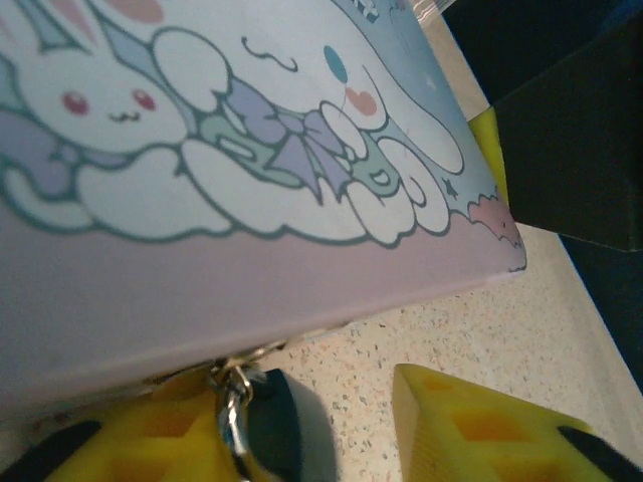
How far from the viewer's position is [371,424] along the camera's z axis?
0.478ft

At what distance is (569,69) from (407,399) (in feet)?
0.30

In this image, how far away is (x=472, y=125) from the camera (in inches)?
4.68

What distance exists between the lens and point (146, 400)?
7.1 cm

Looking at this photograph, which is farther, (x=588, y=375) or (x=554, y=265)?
(x=554, y=265)

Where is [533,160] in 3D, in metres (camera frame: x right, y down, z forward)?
(0.061, -0.023, 0.111)

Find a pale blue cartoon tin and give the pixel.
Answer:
(251,151)

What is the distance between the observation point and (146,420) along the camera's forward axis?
6.8 cm

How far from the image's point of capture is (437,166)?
89 mm

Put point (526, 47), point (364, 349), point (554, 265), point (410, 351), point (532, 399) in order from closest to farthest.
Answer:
point (364, 349)
point (410, 351)
point (532, 399)
point (554, 265)
point (526, 47)

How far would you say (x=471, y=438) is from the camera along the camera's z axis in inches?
2.76

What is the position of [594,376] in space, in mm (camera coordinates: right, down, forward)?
(264, 131, 374)

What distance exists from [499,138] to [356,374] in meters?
0.10

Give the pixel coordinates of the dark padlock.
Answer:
(271, 428)

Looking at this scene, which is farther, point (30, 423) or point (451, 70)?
point (451, 70)

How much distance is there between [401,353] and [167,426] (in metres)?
0.12

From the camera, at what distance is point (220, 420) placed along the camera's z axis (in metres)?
0.07

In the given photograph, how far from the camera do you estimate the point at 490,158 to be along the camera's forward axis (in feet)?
0.39

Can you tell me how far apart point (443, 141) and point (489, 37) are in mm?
671
